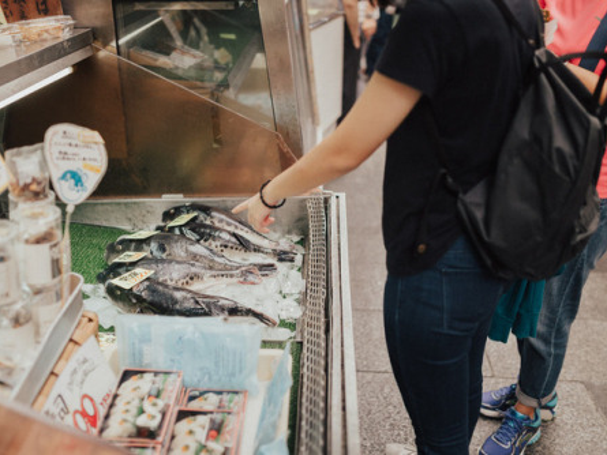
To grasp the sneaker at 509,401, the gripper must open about 0.09 m.
